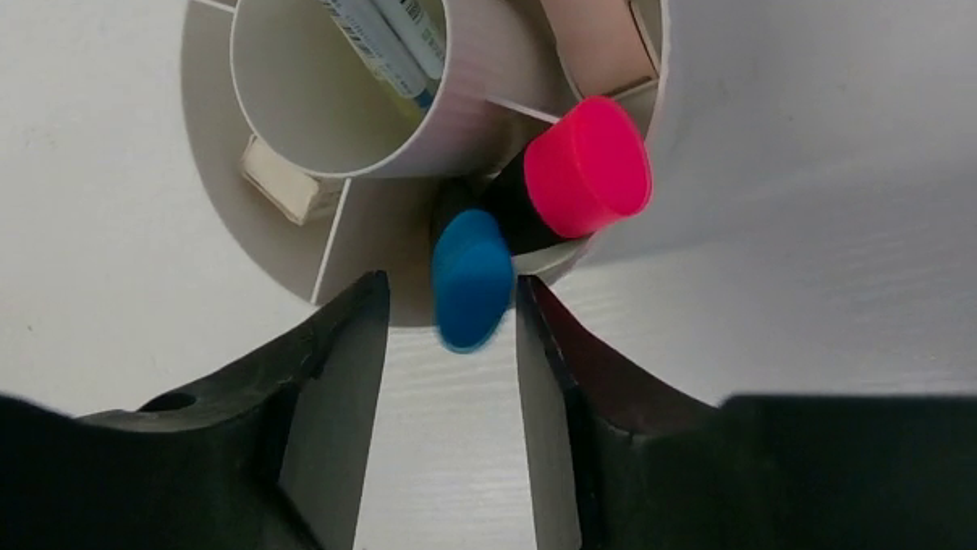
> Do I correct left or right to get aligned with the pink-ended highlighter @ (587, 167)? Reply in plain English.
From what I can see, right.
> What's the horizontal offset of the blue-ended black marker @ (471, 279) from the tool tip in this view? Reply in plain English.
From here, 0.2 inches to the right.
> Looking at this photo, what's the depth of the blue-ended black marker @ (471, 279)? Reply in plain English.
Around 5.4 inches.
